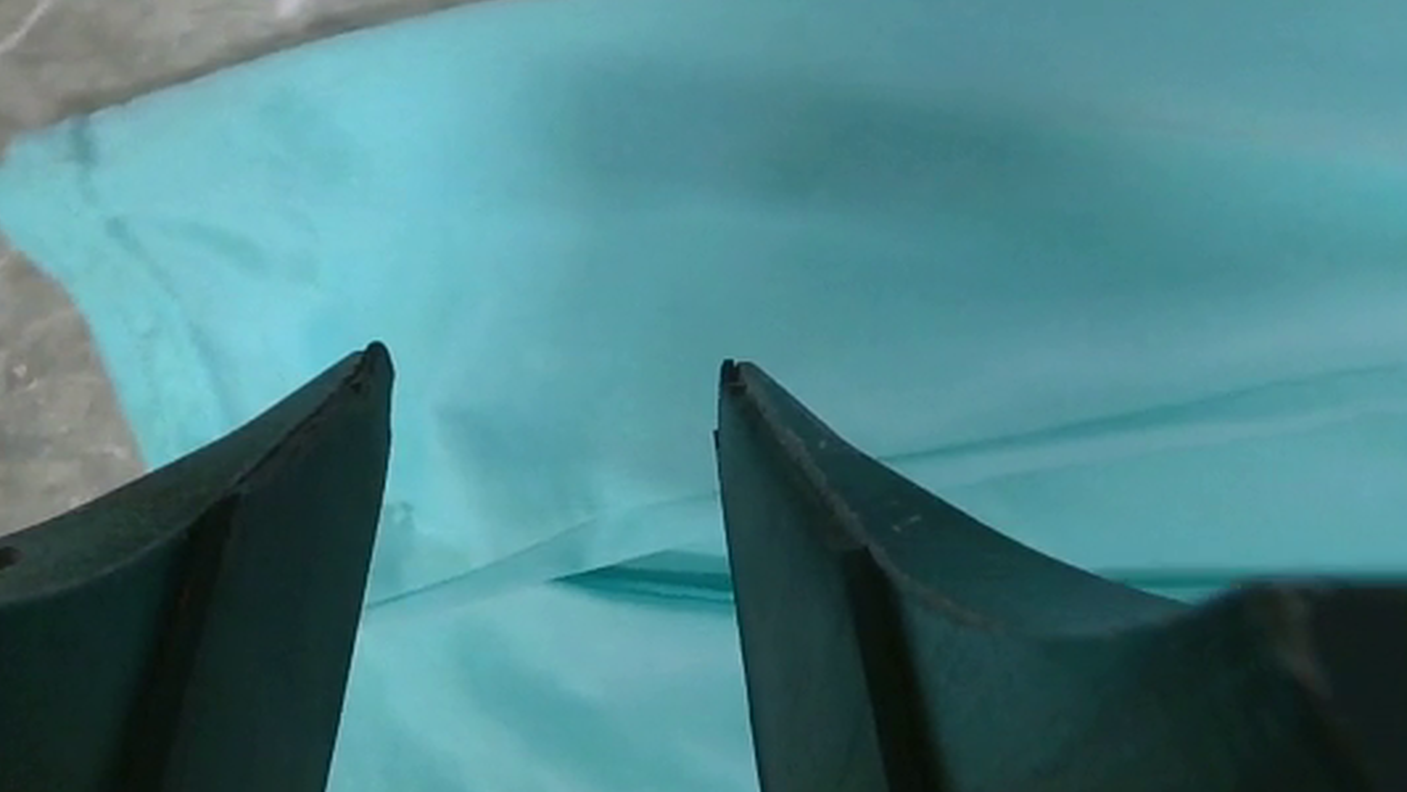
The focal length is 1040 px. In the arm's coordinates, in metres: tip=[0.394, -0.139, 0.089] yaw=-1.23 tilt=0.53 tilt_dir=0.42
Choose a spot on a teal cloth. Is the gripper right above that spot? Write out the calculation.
Teal cloth: at (809, 199)
Going straight down, the gripper lands at: (586, 215)
Error right in the picture: about 0.046 m
Error up in the picture: about 0.005 m
Picture right, in the arm's axes = (cos(yaw), sin(yaw)) = (cos(-1.23), sin(-1.23)) = (0.334, -0.942)
Picture up, in the arm's axes = (-sin(yaw), cos(yaw)) = (0.942, 0.334)
Move = error right * picture right + error up * picture up = 0.046 * (0.334, -0.942) + 0.005 * (0.942, 0.334) = (0.020, -0.042) m
Goal = tip + move = (0.394, -0.139) + (0.020, -0.042) = (0.414, -0.181) m
Distance to move = sqrt(0.020^2 + (-0.042)^2) = 0.047 m
Lined up (within 0.02 m)? 0.047 >= 0.02, so no
